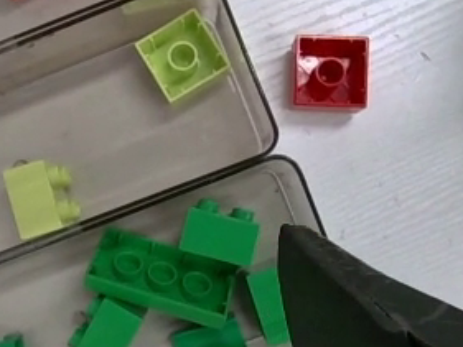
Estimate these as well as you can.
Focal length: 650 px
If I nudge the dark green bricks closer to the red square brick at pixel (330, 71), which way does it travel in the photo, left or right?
Right
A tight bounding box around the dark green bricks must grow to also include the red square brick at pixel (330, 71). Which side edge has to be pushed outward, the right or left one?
Right
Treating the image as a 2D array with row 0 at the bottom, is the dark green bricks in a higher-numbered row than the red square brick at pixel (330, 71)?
No
